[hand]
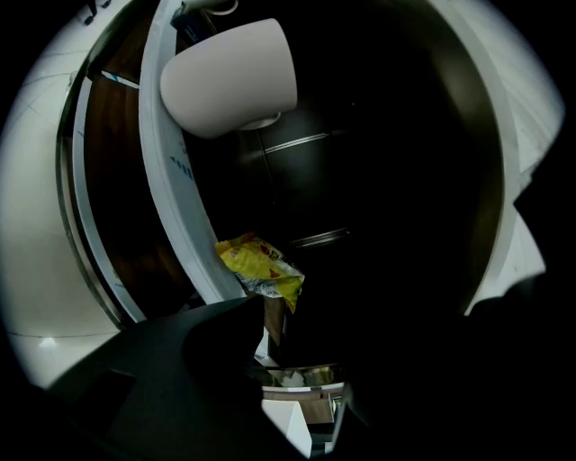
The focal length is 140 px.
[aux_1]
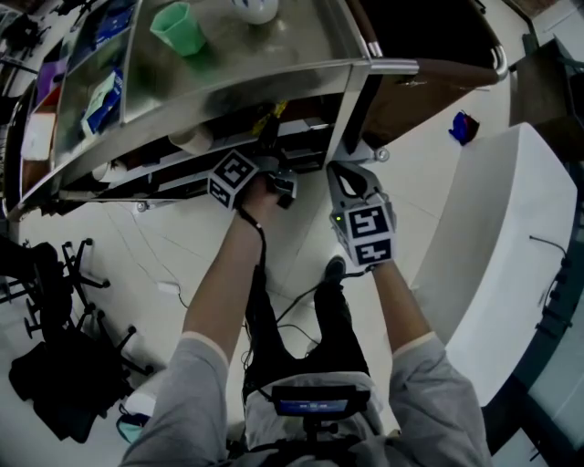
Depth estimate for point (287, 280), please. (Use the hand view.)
4.4 inches
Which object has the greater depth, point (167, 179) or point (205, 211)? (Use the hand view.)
Point (205, 211)
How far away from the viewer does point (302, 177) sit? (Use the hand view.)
17.5 inches
